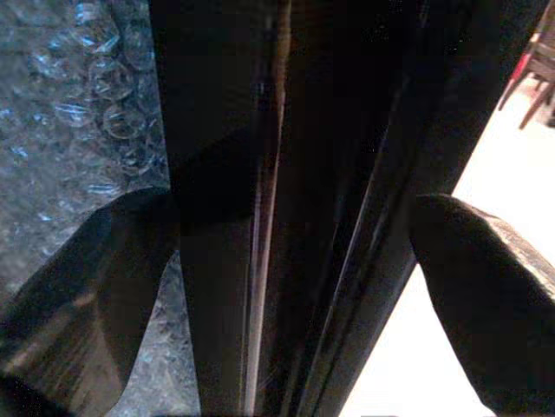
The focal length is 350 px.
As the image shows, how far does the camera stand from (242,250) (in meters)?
0.10

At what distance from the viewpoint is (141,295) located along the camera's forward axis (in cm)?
7.3

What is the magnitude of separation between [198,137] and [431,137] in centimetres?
6.3

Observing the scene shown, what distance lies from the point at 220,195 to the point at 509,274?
64mm

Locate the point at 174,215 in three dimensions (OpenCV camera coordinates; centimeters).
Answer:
(-2.6, 0.3, 8.9)

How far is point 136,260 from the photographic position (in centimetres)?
7.0

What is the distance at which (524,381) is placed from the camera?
0.06 m

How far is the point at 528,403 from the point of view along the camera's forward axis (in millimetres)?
61

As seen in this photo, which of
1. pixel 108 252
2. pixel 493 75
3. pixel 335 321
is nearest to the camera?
pixel 108 252

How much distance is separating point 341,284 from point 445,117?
2.89 inches

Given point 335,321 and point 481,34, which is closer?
point 481,34

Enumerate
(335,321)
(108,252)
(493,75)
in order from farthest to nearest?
1. (335,321)
2. (493,75)
3. (108,252)

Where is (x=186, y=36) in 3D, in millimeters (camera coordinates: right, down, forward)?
(-17, -32, 67)

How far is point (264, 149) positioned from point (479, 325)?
0.193 ft

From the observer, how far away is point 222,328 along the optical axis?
13.2 cm

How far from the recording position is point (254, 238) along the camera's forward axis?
0.335ft

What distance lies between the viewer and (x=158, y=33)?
6.8 cm

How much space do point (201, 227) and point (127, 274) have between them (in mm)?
31

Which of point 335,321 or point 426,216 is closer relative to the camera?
point 426,216

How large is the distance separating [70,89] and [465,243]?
94 millimetres

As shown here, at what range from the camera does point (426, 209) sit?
92 millimetres

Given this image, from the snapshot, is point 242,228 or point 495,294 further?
point 242,228

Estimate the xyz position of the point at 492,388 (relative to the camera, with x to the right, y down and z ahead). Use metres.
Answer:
(0.041, 0.035, 0.066)
